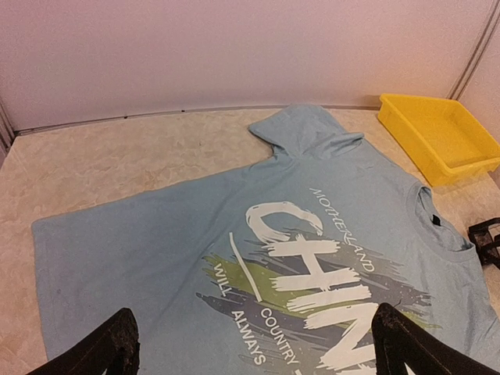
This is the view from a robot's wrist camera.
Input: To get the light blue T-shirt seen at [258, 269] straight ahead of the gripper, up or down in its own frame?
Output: It's down in the gripper's frame.
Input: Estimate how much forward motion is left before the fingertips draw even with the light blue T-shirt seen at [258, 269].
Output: It's 187mm.
